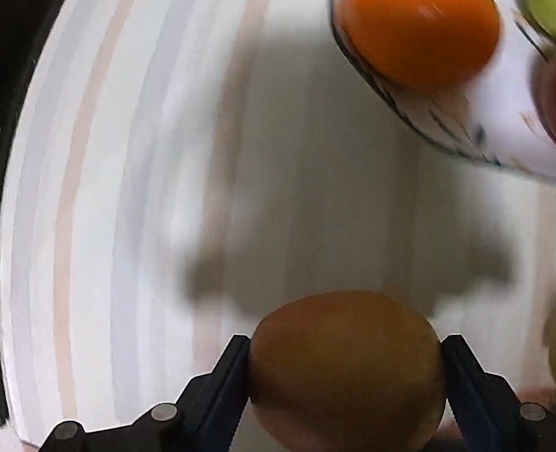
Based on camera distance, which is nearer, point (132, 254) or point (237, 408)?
point (237, 408)

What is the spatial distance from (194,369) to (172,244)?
2.25 inches

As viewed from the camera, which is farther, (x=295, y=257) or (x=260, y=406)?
(x=295, y=257)

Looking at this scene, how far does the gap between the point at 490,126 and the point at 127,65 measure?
0.186 meters

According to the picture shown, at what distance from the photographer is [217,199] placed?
0.158 m

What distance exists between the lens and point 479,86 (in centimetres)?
14.4

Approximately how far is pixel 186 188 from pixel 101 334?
8.4 cm

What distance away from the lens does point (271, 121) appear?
158 millimetres

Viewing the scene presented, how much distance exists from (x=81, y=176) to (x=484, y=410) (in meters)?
0.195

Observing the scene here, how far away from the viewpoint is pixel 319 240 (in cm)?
15.2

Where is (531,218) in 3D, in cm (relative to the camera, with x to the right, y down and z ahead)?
(12.2, -0.5, 14.3)

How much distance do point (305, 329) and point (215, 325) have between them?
2.66 inches

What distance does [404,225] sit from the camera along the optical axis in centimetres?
14.9

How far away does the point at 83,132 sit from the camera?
0.168m

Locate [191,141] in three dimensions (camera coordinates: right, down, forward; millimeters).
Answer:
(-41, -39, 161)

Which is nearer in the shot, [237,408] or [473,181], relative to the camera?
[237,408]

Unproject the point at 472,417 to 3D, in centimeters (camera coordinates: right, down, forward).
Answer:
(4.9, 5.1, 7.4)

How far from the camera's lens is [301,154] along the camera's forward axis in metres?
0.156

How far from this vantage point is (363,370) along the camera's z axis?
0.286ft

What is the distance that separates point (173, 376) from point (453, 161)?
16.5 centimetres

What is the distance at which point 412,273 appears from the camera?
0.147 m
